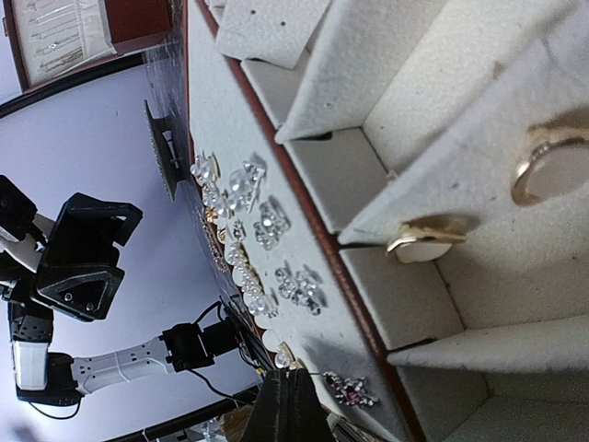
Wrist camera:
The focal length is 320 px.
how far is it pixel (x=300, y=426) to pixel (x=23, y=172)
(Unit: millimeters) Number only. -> 967
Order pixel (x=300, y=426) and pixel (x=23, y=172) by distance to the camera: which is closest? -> pixel (x=300, y=426)
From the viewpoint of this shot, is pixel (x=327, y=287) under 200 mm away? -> Yes.
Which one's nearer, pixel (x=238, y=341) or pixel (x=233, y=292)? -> pixel (x=233, y=292)
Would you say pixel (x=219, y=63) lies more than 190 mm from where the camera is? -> No.
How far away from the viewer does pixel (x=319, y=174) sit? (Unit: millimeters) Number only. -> 63
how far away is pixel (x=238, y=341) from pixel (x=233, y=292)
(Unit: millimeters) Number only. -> 162
